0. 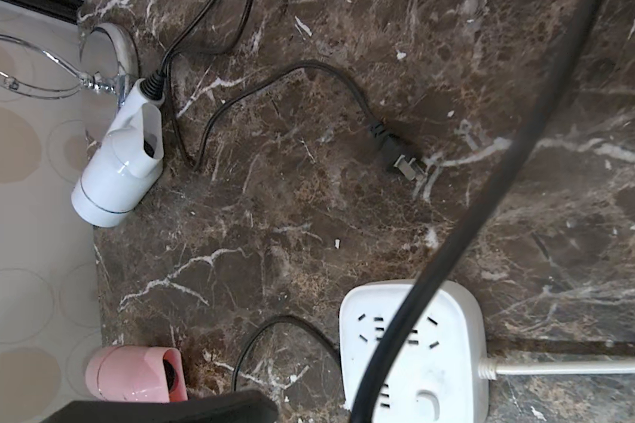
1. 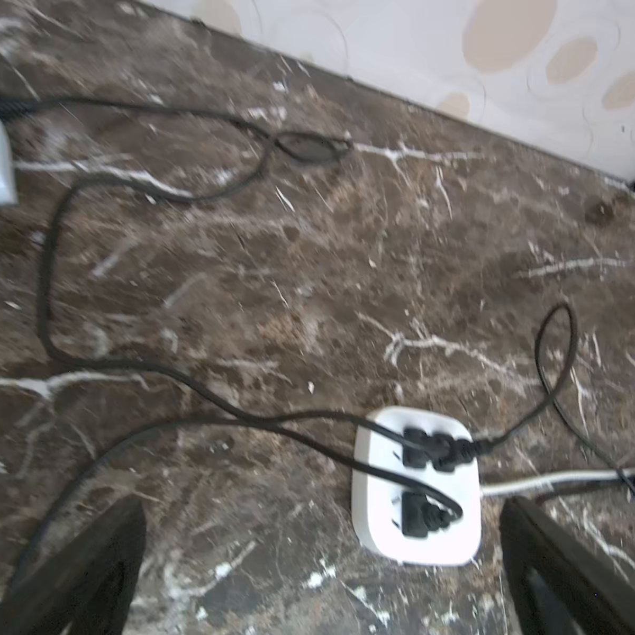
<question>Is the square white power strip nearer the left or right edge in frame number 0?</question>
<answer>right</answer>
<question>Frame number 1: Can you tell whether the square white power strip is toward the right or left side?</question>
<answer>right</answer>
